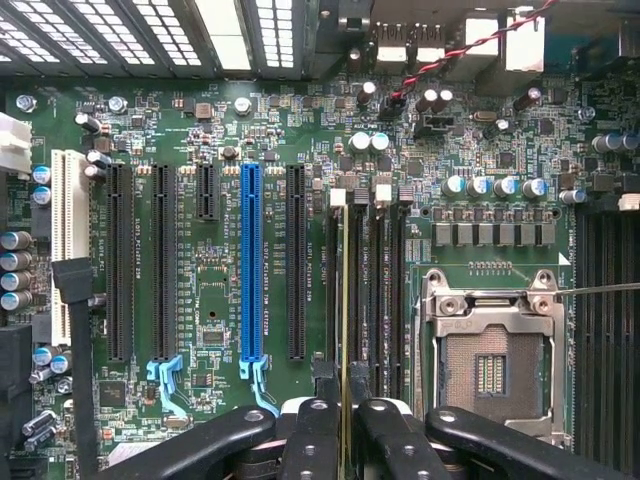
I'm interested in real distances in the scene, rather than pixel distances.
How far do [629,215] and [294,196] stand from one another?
16.8cm

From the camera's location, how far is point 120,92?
0.611 feet

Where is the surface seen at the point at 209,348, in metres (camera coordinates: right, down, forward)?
(-0.053, 0.050, 0.189)

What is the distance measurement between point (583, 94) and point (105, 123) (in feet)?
0.78

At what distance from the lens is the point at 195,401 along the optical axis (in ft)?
0.62

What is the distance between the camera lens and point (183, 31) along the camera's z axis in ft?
0.48

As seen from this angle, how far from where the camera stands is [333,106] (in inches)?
7.54

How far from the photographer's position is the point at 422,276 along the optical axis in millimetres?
193

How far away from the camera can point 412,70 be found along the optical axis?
0.18m

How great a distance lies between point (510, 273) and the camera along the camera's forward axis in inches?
7.70

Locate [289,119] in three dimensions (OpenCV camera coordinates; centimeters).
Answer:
(-1.4, -6.1, 19.0)

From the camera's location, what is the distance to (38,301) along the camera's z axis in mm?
184

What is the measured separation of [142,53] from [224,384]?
0.501 feet

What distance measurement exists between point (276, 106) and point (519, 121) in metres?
0.12

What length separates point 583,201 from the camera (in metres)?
0.19

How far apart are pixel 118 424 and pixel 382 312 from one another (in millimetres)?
138

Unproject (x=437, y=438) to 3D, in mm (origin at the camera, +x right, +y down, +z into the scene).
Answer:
(29, 48, 97)

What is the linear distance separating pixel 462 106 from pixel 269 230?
0.373 ft
